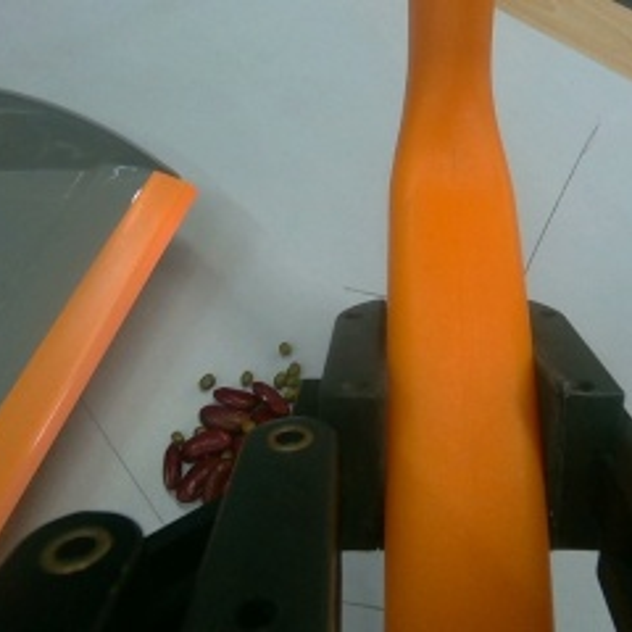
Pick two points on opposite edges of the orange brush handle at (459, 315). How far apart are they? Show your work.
Physical size ≈ 2.2 cm
Edge pixels: (391, 315), (527, 315)
Size in the image = 527 - 391 = 136 px
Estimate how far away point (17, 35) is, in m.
0.31
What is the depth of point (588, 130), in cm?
28.1
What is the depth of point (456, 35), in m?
0.11
